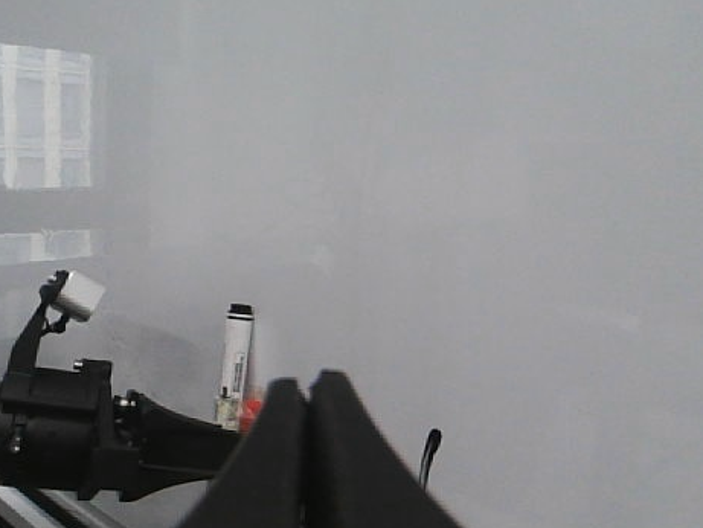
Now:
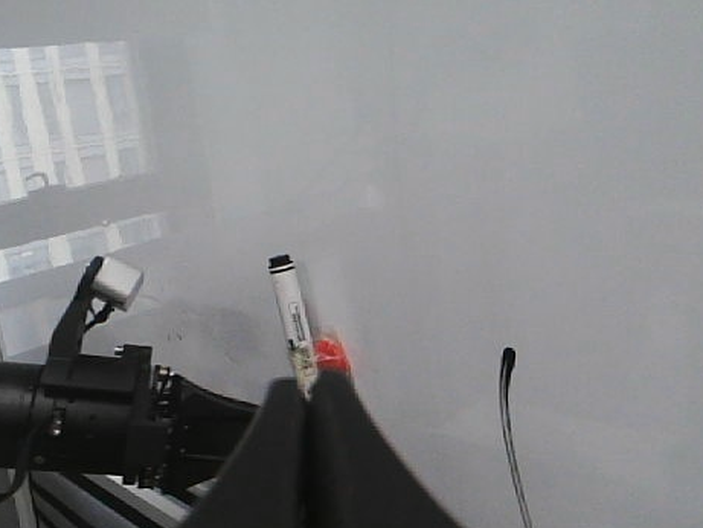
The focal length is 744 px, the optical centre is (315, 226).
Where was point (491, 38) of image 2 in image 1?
[462, 125]
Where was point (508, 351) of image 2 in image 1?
[435, 433]
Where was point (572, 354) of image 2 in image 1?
[495, 445]
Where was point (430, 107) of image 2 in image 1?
[392, 179]
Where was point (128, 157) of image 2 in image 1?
[71, 168]
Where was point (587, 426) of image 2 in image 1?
[500, 519]
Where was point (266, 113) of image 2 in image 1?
[226, 153]
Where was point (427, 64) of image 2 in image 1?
[396, 137]
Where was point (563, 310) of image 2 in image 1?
[493, 400]
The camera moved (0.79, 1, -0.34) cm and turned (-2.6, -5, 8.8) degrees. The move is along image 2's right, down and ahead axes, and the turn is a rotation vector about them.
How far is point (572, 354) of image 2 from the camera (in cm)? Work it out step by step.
Match in image 1: (495, 445)
Lens distortion: small
With the camera's turn undone = (495, 445) rotated by (2.6, 5, -8.8) degrees = (592, 379)
Shift in y = 379 - 354 = 25 px
Pixels from centre = 379 - 226 = 153 px
Depth = (focal length * move down - pixels from centre * move ahead) / shift = (744 * 1 - 153 * (-0.34)) / 25 = (744 - (-52.02)) / 25 = 796.02 / 25 = 31.8 cm
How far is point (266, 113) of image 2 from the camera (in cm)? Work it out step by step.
Match in image 1: (226, 153)
Lens distortion: small
With the camera's turn undone = (226, 153) rotated by (2.6, 5, -8.8) degrees = (278, 129)
Shift in y = 129 - 113 = 16 px
Pixels from centre = 129 - 226 = -97 px
Depth = (focal length * move down - pixels from centre * move ahead) / shift = (744 * 1 - (-97) * (-0.34)) / 16 = (744 - 32.98) / 16 = 711.02 / 16 = 44.4 cm
